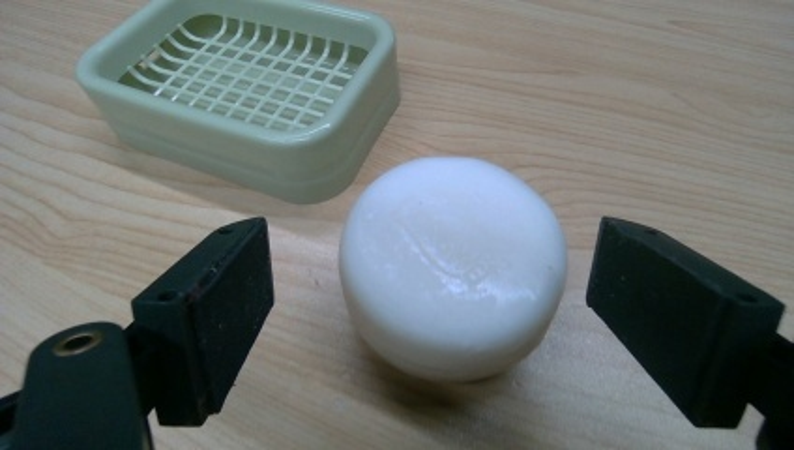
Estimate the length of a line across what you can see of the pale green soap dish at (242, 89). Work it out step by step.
Physical span: about 12.6 cm
Opposite edges: (112, 31), (382, 126)
Span in pixels = sqrt((382 - 112)^2 + (126 - 31)^2) = 286 px
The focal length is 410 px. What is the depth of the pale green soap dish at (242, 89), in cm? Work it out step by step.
Distance = focal length * physical span / span in pixels = 410 * 12.6 / 286 = 18.1 cm
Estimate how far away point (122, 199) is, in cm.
16.9
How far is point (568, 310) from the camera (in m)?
0.14
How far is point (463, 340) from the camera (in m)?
0.10
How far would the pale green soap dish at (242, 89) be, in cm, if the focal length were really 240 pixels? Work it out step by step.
Distance = focal length * physical span / span in pixels = 240 * 12.6 / 286 = 10.6 cm
